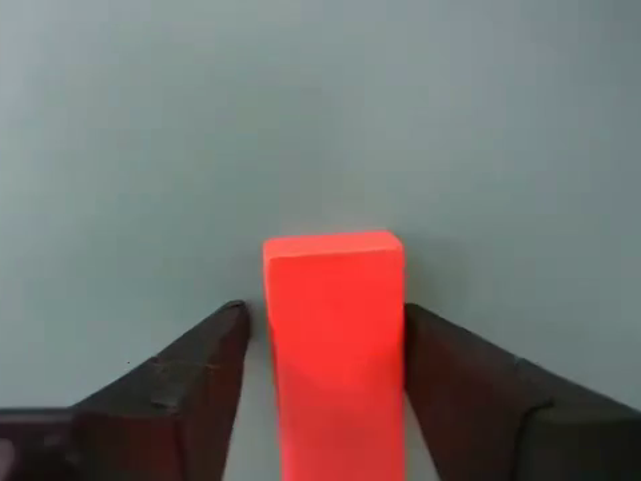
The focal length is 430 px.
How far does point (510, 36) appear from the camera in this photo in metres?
0.10

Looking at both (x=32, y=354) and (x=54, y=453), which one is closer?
(x=54, y=453)

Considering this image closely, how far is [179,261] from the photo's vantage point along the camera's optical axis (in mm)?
101

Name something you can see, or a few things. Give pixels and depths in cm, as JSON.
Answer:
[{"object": "orange-red block", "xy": [334, 333], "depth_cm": 8.9}]

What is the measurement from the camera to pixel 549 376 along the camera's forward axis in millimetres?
71

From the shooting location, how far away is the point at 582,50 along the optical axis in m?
0.10

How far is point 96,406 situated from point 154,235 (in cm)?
5.2

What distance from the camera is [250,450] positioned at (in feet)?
0.38

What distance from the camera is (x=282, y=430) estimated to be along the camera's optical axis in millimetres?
94

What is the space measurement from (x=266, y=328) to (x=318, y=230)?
2.8 centimetres

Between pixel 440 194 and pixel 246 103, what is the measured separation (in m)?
0.05

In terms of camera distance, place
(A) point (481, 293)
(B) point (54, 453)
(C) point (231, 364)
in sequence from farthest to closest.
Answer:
(A) point (481, 293), (C) point (231, 364), (B) point (54, 453)

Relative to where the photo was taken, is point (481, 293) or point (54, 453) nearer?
point (54, 453)

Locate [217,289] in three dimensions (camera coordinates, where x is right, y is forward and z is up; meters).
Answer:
(-0.025, 0.104, -0.012)

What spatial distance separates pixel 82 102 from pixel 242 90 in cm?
3.5

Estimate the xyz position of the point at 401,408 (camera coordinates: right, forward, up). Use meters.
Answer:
(0.017, 0.095, -0.037)

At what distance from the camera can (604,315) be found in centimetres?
12.1

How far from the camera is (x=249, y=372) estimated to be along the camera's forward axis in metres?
0.11
